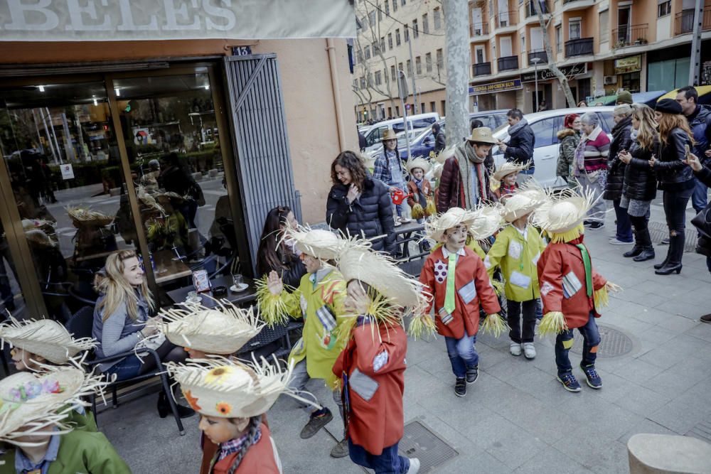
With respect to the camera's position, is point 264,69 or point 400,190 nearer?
point 264,69

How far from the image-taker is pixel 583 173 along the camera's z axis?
8055 mm

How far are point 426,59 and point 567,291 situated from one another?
42.2 meters

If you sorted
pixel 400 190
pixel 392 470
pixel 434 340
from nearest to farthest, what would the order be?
pixel 392 470 → pixel 434 340 → pixel 400 190

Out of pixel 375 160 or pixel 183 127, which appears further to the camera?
pixel 375 160

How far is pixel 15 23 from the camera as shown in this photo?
3523 millimetres

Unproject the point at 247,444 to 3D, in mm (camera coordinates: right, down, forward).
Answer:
(-465, 891, 2113)

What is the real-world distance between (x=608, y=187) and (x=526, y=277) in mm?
3749

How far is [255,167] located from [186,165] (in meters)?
1.38

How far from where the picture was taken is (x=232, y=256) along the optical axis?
600 cm

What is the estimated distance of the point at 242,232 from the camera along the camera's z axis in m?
5.79

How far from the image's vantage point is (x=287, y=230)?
4316 mm

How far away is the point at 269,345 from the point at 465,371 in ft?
6.04

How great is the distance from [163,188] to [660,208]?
27.8 feet

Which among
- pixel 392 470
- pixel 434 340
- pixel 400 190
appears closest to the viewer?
pixel 392 470

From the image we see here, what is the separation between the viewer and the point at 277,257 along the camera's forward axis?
4.80 m

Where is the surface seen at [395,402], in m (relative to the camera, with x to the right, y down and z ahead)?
(0.22, 0.92, 2.75)

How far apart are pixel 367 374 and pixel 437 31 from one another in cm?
4179

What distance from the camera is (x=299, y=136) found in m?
5.98

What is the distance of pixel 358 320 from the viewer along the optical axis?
2748 millimetres

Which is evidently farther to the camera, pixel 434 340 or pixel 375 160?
pixel 375 160

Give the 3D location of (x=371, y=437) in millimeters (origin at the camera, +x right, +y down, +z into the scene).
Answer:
(87, 1087, 2670)

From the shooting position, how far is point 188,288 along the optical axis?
507 centimetres
